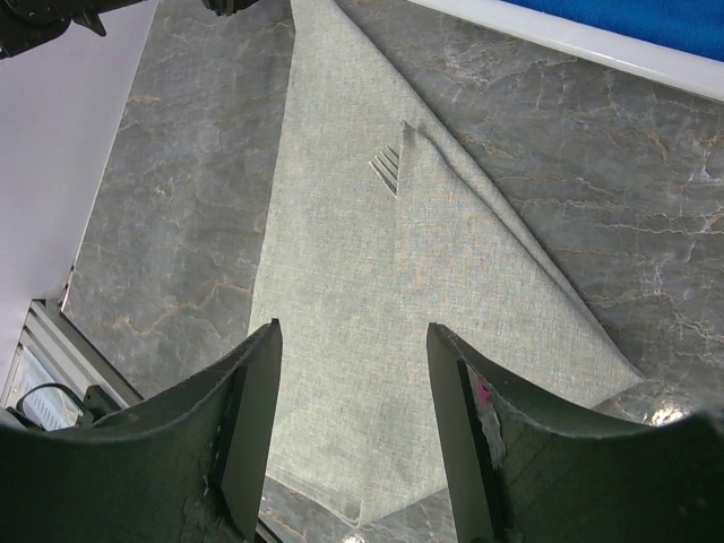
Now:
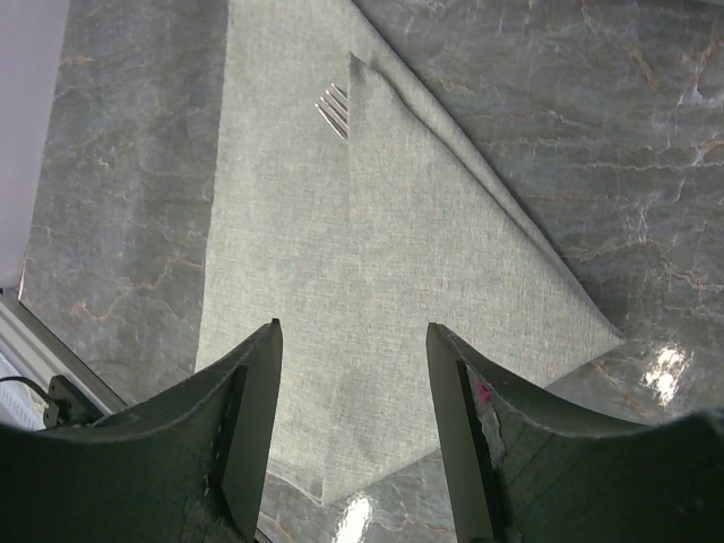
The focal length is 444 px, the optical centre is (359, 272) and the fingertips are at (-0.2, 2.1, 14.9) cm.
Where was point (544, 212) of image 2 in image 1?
[571, 263]
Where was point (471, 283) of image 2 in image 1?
[505, 323]
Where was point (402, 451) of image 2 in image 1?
[437, 476]
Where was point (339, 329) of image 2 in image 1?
[380, 361]
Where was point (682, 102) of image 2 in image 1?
[693, 179]
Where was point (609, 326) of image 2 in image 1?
[629, 366]
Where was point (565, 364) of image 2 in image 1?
[590, 399]
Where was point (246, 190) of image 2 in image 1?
[296, 231]
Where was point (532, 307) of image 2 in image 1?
[560, 346]
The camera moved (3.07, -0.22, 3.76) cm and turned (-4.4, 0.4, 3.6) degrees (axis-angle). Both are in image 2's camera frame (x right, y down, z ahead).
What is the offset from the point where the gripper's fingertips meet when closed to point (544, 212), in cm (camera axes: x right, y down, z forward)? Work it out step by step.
Same point in image 1: (571, 263)
Lens distortion: small
With the camera's turn undone = (571, 263) rotated by (4.4, -0.4, -3.6) degrees = (566, 216)
Shift in x = 566 − 544 = 22 px
Pixels from centre = 566 − 359 = 207 px
Depth = (focal length × move right − pixels from centre × move ahead) / shift = (444 × 3.07 − 207 × 3.76) / 22 = (1363.08 − 778.32) / 22 = 584.76 / 22 = 26.6 cm
Right of the camera = (x − centre x) × depth / focal length = (544 − 359) × 26.6 / 444 = 11.1 cm
Down from the camera = (y − centre y) × depth / focal length = (212 − 272) × 26.6 / 444 = -3.6 cm
From the fingertips = (right, down, depth) − fingertips = (11.1, -3.6, 26.6) − (-0.2, 2.1, 14.9) = (11.3, -5.7, 11.7) cm
Between the fingers? no
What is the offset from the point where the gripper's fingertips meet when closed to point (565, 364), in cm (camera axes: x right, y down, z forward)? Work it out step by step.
Same point in image 1: (590, 399)
Lens distortion: small, but the parallax is too slight for a reliable depth
Estimated depth ≈ 24.2 cm
Right of the camera = (x − centre x) × depth / focal length = (565 − 359) × 24.2 / 444 = 11.2 cm
Down from the camera = (y − centre y) × depth / focal length = (364 − 272) × 24.2 / 444 = 5.0 cm
From the fingertips = (right, down, depth) − fingertips = (11.2, 5.0, 24.2) − (-0.2, 2.1, 14.9) = (11.4, 2.9, 9.3) cm
Between the fingers? no
